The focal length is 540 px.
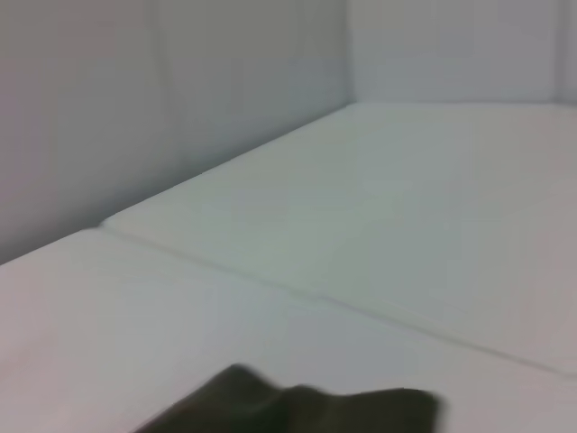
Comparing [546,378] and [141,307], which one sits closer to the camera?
[546,378]

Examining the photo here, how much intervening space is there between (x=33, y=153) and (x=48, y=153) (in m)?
0.019

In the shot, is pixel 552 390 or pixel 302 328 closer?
pixel 552 390

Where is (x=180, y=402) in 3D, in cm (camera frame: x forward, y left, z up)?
(37.4, 7.7, -12.6)

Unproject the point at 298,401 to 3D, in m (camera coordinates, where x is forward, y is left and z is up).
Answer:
(0.354, -0.003, -0.119)

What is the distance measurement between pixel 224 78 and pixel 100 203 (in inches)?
11.28

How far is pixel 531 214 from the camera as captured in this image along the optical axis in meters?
0.547

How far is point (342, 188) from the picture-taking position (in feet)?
2.337

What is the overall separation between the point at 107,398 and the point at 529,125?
2.222ft

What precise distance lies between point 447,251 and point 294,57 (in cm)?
60.1

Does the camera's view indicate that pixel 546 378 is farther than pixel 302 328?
No

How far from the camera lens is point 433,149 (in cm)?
78.7

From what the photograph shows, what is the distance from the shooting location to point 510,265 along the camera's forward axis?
1.529 ft

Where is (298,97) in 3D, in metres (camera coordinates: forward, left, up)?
(1.027, -0.009, 0.226)

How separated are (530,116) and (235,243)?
515mm

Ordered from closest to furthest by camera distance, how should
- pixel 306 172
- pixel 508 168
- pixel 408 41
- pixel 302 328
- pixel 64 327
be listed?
1. pixel 302 328
2. pixel 64 327
3. pixel 508 168
4. pixel 306 172
5. pixel 408 41

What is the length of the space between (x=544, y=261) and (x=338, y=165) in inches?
15.25

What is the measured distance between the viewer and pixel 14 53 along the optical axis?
68.2 cm

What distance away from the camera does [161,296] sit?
53.5cm

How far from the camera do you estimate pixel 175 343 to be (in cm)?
45.5

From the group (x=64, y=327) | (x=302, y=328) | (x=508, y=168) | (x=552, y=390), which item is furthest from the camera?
(x=508, y=168)

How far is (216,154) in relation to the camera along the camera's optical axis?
0.932m

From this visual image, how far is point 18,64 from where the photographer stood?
2.254ft
